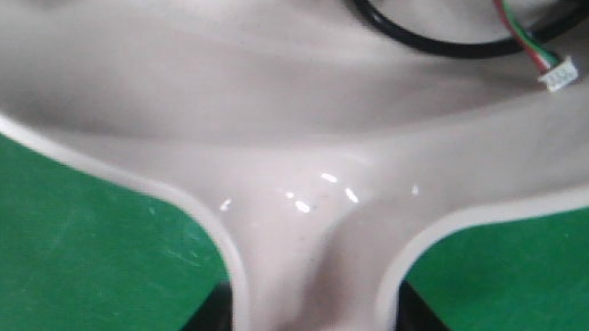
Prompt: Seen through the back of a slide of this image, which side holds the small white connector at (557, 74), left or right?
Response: left

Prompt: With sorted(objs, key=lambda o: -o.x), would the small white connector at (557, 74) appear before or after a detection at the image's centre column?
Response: before

